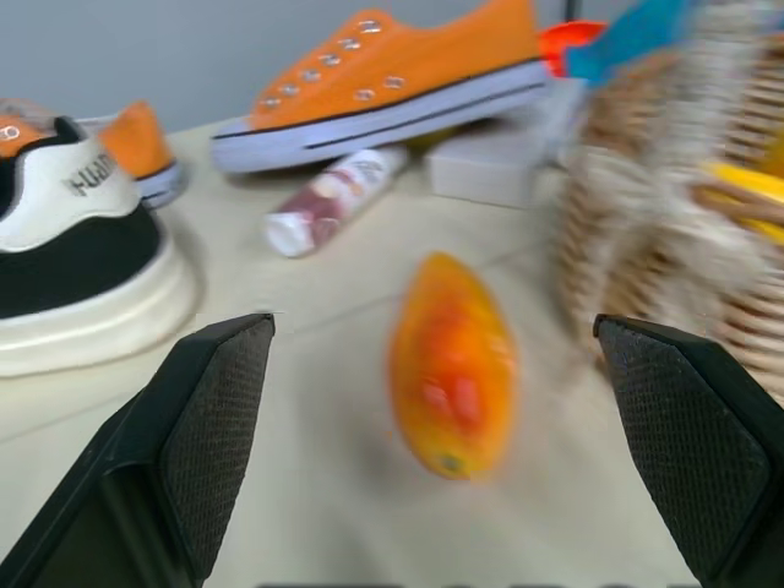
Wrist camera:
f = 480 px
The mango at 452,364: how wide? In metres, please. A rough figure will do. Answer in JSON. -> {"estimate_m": 0.05}
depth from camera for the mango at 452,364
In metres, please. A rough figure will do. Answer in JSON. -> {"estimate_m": 0.18}
